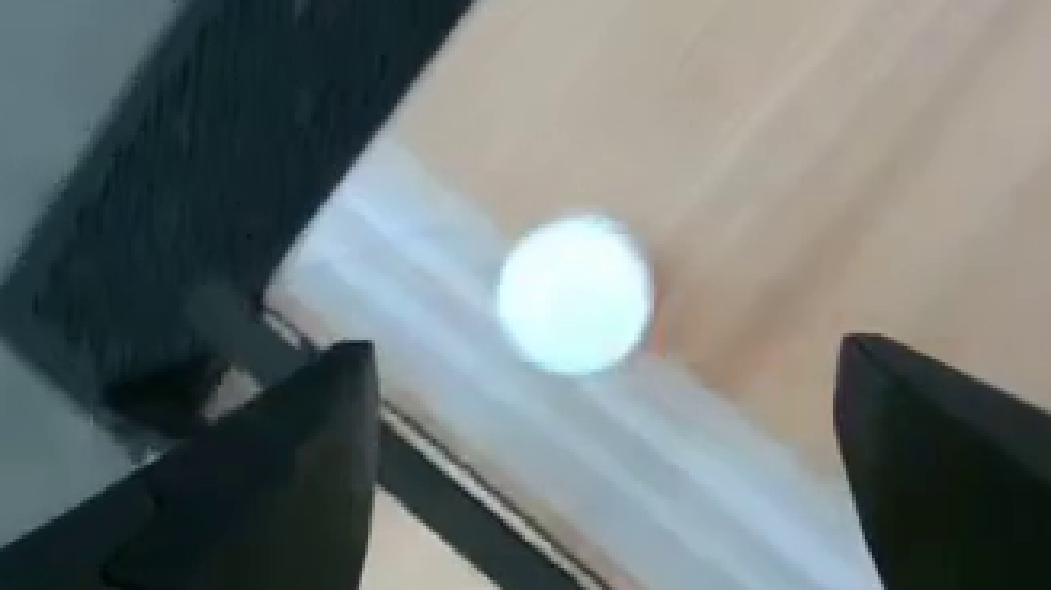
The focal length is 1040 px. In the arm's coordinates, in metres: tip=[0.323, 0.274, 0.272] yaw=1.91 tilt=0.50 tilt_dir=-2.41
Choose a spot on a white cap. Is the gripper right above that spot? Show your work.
White cap: at (575, 293)
Going straight down, the gripper lands at: (674, 353)
Gap right in the image ≈ -0.014 m
Gap up in the image ≈ 0.011 m
Image right, in the arm's axes = (cos(yaw), sin(yaw)) = (cos(1.91), sin(1.91)) = (-0.333, 0.943)
Image up, in the arm's axes = (-sin(yaw), cos(yaw)) = (-0.943, -0.333)
Move = gap right * image right + gap up * image up = -0.014 * (-0.333, 0.943) + 0.011 * (-0.943, -0.333) = (-0.006, -0.017) m
New position = tip + move = (0.323, 0.274) + (-0.006, -0.017) = (0.317, 0.257) m
Distance to move = sqrt((-0.006)^2 + (-0.017)^2) = 0.018 m
Lined up (within 0.02 m)? 0.018 < 0.02, so yes
